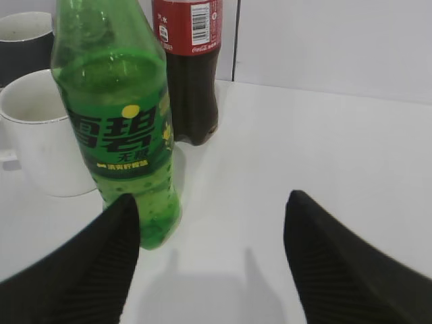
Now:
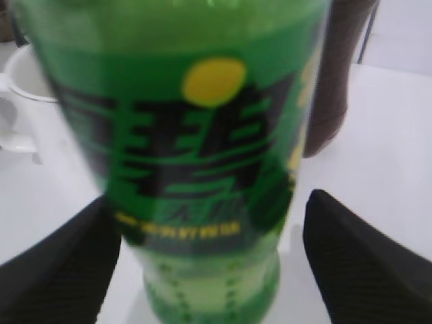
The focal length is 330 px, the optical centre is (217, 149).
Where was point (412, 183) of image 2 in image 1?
[247, 150]
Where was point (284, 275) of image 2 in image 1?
[182, 202]
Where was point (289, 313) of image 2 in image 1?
[185, 217]
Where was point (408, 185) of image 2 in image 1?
[246, 152]
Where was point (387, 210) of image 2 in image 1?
[234, 165]
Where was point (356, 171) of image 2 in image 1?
[220, 147]
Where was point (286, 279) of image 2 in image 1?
[183, 204]
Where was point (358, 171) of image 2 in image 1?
[221, 147]
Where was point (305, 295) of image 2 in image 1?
[193, 209]
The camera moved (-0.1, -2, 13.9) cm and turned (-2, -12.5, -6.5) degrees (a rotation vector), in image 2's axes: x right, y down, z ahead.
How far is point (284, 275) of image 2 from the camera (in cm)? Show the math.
In image 1: (182, 202)
Lens distortion: small
With the camera's turn undone = (182, 202) rotated by (2, 12.5, 6.5) degrees = (249, 190)
Disparity in y = 190 − 275 = -85 px
Pixels from centre = 190 − 149 = 41 px
Depth = (focal length × move down − pixels from centre × move ahead) ÷ disparity = (330 × (-2) − 41 × 13.9) ÷ (-85) = (-660 − 569.9) ÷ (-85) = -1229.9 ÷ (-85) = 14.5 cm
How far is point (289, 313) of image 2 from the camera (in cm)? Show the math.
In image 1: (185, 217)
Lens distortion: small
With the camera's turn undone = (185, 217) rotated by (2, 12.5, 6.5) degrees = (250, 205)
Disparity in y = 205 − 313 = -108 px
Pixels from centre = 205 − 149 = 56 px
Depth = (focal length × move down − pixels from centre × move ahead) ÷ disparity = (330 × (-2) − 56 × 13.9) ÷ (-108) = (-660 − 778.4) ÷ (-108) = -1438.4 ÷ (-108) = 13.3 cm
